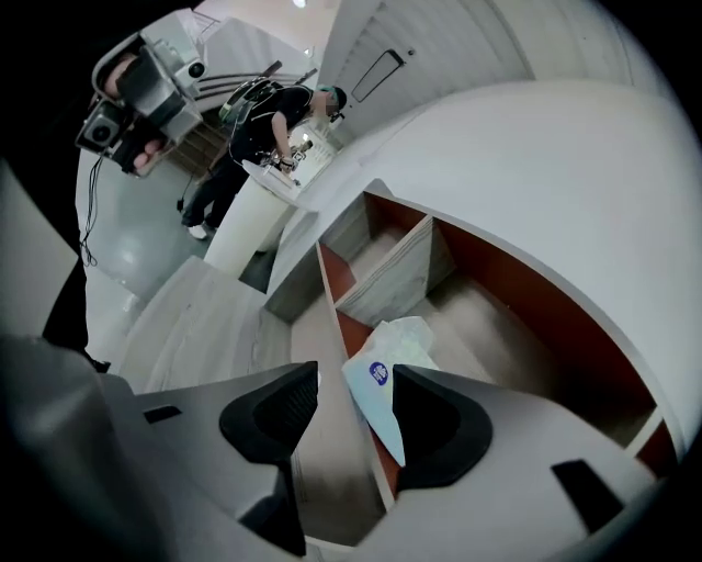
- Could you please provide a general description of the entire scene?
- A gripper with two black fingertips is positioned above an open, divided compartment with wood-grain and reddish-brown surfaces. A pale, light-blue item bearing a dark blue mark rests inside it. In the background, a person in dark clothing stands at a white surface, and another handheld device is visible at the upper left.
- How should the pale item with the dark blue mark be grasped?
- Gently, with a light pinch
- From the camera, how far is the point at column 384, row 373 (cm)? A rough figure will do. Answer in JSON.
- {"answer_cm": 14}
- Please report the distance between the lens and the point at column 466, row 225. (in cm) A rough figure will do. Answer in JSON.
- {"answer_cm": 17}
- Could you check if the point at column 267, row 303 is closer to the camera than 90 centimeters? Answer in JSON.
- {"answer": true}
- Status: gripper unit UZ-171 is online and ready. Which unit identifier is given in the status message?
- UZ-171
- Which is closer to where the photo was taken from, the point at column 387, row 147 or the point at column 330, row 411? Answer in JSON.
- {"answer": "point at column 330, row 411"}
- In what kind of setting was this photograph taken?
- An indoor room with pale furniture
